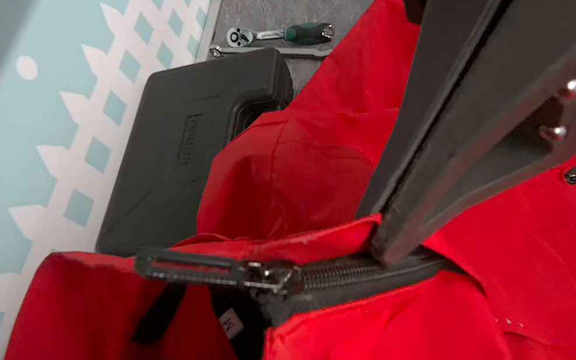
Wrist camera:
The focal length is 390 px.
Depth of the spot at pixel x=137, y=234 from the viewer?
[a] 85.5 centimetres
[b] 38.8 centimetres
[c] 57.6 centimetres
[b]

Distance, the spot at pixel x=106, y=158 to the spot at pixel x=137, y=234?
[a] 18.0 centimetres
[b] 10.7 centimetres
[b]

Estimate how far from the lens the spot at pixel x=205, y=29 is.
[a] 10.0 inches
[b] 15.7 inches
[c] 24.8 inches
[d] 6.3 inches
[c]

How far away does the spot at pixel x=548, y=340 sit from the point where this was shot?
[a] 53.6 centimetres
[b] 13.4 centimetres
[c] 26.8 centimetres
[c]

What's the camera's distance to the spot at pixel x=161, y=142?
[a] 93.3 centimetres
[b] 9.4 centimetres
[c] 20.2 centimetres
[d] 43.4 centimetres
[d]

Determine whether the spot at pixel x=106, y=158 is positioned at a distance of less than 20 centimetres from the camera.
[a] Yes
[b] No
[b]

